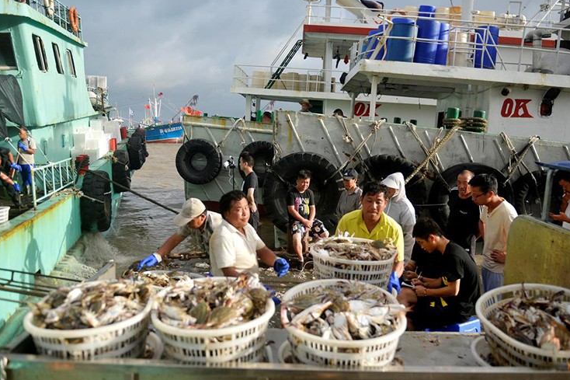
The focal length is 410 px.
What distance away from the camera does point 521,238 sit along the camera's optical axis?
3.71m

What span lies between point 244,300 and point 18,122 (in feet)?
22.1

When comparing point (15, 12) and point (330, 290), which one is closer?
point (330, 290)

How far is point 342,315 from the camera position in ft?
7.59

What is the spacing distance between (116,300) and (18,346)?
550mm

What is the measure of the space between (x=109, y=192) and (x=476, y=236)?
24.8ft

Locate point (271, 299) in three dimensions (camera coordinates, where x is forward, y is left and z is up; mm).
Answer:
(2515, 84, -666)

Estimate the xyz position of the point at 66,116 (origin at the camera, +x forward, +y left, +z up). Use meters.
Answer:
(10.05, 5.43, 1.83)

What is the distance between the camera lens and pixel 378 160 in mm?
8601

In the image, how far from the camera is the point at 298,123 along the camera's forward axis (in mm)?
8901

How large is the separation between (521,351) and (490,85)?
9.04m

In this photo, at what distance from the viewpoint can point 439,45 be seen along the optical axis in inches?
380

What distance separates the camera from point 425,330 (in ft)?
12.4

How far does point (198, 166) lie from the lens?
1179 centimetres

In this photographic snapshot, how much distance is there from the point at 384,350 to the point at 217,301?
965 mm

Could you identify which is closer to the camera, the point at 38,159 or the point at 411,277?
the point at 411,277

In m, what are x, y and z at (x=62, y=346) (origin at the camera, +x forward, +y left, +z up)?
(2.07, 1.14, -0.80)

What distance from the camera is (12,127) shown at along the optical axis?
25.9 ft

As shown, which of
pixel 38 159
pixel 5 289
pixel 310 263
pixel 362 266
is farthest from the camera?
pixel 38 159

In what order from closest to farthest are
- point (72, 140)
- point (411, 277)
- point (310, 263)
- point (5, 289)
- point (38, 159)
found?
point (5, 289)
point (411, 277)
point (310, 263)
point (38, 159)
point (72, 140)

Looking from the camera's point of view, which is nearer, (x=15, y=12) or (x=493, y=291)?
(x=493, y=291)

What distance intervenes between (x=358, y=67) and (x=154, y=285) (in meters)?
8.19

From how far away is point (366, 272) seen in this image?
3280 mm
